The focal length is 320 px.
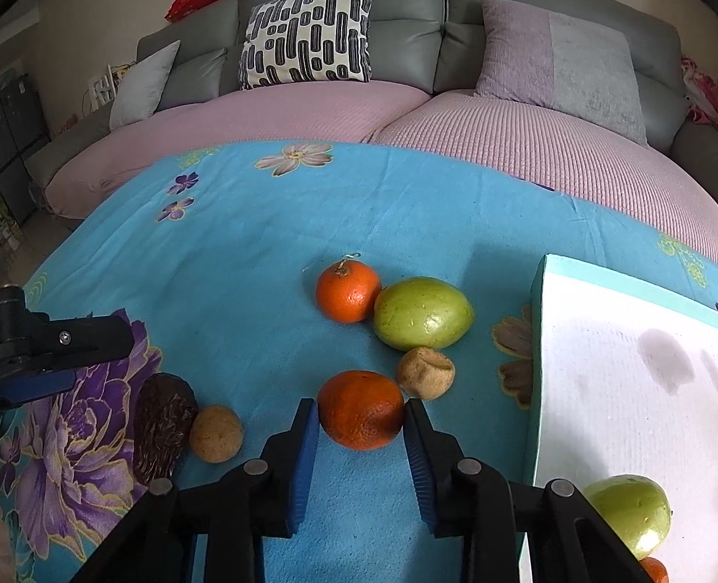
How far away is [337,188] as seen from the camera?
26.4 centimetres

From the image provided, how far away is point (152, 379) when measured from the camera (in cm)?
12.1

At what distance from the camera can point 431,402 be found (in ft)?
0.442

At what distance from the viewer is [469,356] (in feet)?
0.494

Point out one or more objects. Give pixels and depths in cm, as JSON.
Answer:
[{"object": "tray", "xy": [617, 364], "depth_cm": 13.2}, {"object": "blue cloth", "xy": [234, 261], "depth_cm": 21.3}]

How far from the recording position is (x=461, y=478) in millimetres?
67

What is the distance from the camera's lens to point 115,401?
0.455ft

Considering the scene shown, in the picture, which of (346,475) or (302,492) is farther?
(346,475)

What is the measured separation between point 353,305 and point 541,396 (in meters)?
0.096

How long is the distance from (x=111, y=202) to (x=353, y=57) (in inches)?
24.75

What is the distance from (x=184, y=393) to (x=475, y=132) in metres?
0.423

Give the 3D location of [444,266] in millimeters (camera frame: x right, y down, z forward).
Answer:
(53, -16, 194)

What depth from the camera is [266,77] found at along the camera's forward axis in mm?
674

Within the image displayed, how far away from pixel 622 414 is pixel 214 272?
0.877ft

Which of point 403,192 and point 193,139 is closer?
point 403,192

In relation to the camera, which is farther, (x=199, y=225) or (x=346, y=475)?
(x=199, y=225)

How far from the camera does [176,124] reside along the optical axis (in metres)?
0.598

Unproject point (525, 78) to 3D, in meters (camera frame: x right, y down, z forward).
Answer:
(0.331, -0.442, 0.469)
